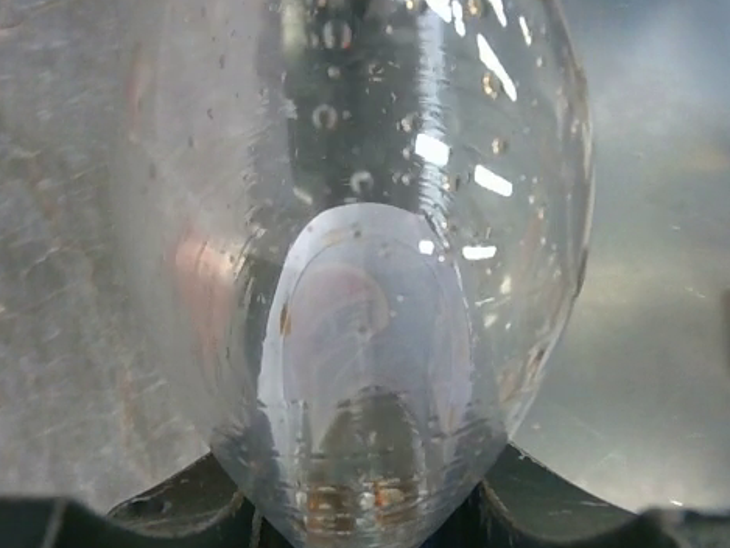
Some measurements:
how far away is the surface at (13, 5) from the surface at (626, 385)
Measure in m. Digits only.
0.456

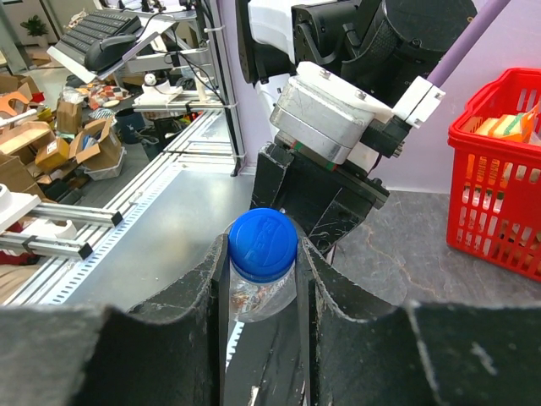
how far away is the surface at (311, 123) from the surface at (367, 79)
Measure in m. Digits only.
0.092

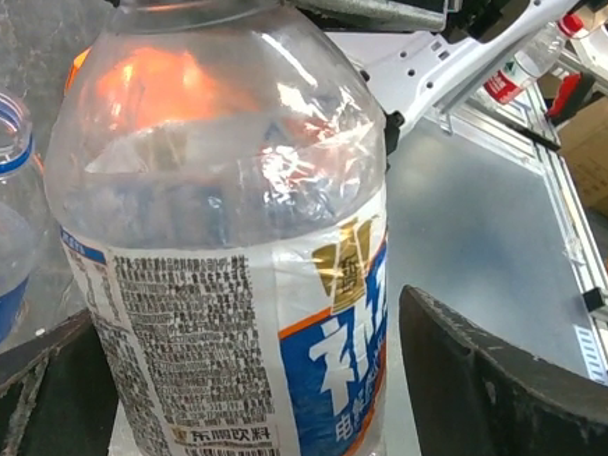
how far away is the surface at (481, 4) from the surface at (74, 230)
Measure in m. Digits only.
0.248

